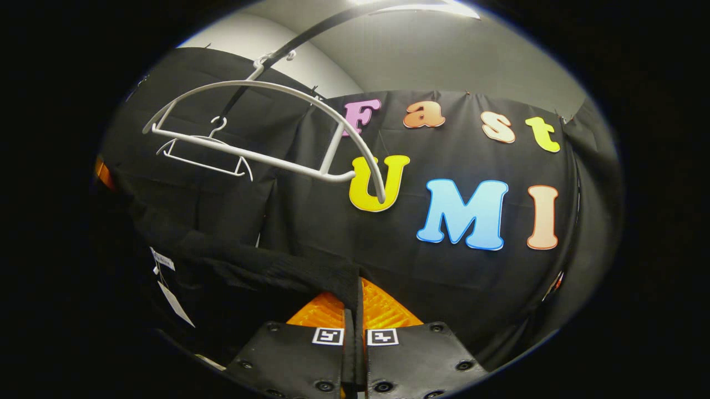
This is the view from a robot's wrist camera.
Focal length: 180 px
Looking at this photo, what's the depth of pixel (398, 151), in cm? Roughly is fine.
81
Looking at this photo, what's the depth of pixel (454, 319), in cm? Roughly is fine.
46
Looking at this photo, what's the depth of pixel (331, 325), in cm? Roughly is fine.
7
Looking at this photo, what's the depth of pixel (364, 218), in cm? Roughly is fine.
79
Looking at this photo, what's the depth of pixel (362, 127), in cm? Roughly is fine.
96
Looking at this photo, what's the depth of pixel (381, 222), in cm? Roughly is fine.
75
